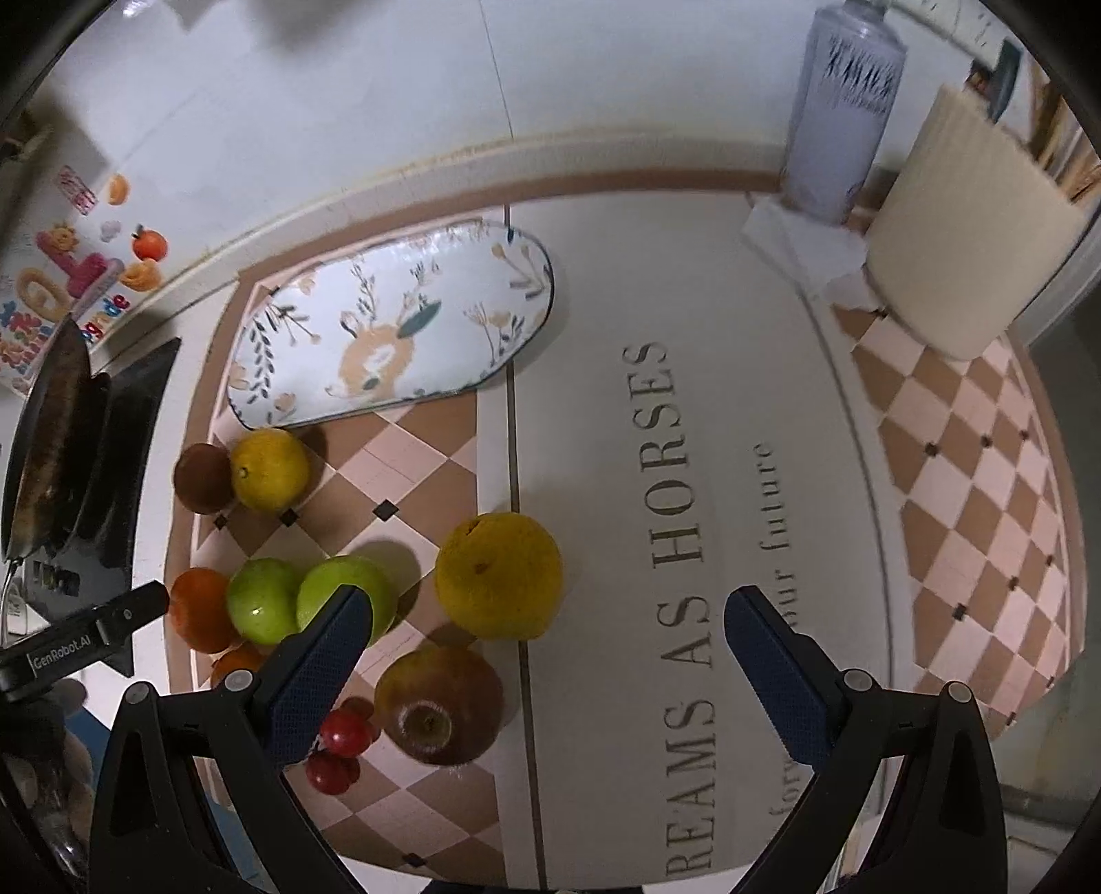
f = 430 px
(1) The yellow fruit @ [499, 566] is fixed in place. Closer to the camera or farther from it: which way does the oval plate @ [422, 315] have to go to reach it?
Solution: closer
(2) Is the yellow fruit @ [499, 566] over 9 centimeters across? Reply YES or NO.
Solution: NO
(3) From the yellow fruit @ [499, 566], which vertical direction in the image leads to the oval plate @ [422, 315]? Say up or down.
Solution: up
